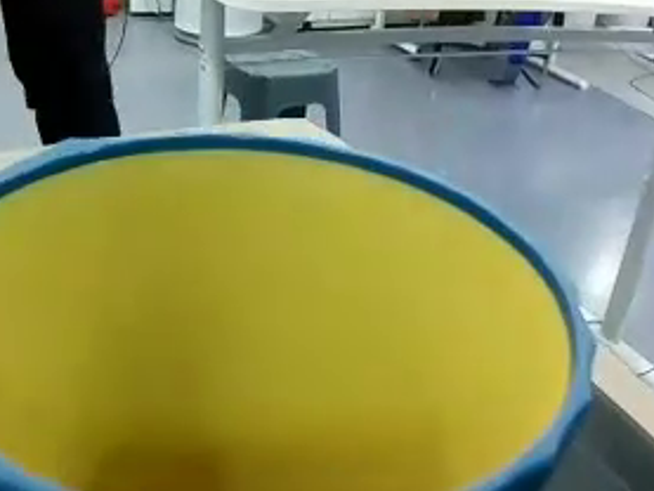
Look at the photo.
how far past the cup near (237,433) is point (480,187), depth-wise approximately 2520 mm
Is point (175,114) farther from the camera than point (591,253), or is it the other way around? point (175,114)
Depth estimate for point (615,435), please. approximately 279 mm
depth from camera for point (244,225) approximately 121 mm
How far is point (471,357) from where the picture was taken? approximately 107 mm
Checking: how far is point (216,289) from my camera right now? approximately 124 mm
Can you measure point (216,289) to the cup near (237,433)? approximately 26 mm
